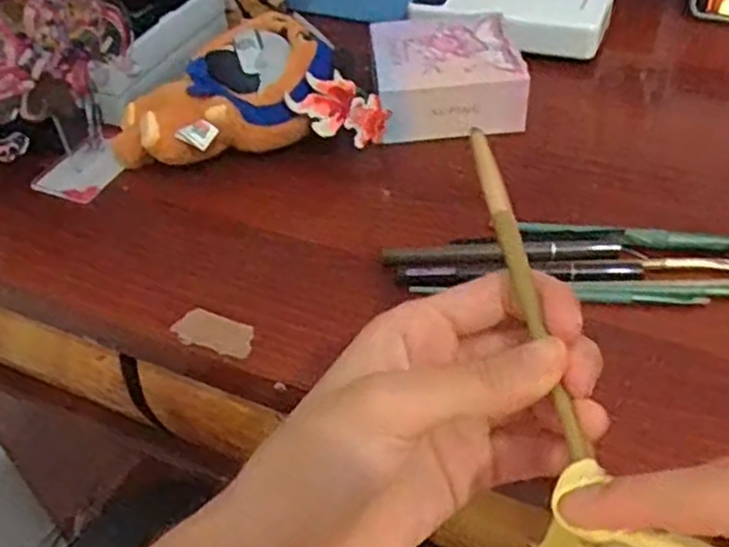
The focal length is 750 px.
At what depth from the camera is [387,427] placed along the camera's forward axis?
0.220 meters

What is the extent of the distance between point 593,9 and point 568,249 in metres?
0.235

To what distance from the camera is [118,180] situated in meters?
0.482

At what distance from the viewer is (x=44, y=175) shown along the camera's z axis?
48.3 centimetres

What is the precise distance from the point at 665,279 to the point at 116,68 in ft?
1.183

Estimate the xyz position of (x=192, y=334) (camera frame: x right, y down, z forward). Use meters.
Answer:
(-0.088, 0.031, 0.385)

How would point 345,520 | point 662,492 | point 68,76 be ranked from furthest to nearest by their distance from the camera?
point 68,76
point 345,520
point 662,492

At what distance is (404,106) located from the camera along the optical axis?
47.5cm

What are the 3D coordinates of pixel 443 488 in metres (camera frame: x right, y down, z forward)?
(0.026, 0.072, 0.253)

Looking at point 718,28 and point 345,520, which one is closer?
point 345,520

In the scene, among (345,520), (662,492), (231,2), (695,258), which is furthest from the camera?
(231,2)

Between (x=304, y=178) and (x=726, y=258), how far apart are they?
25.1cm

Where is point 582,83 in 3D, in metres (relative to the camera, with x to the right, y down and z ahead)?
(0.161, -0.141, 0.561)

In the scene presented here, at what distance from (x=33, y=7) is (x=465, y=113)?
261mm

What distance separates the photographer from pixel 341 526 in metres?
0.231

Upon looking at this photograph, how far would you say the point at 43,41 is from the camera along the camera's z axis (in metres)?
0.422

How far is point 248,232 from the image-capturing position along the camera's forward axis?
488 mm

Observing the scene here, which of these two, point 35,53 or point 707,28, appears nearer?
point 35,53

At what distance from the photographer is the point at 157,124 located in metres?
0.442

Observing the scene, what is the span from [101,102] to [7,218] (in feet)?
0.321

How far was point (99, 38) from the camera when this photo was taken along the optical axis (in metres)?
0.465

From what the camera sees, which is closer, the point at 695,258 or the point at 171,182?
the point at 695,258

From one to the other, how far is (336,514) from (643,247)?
0.822 ft
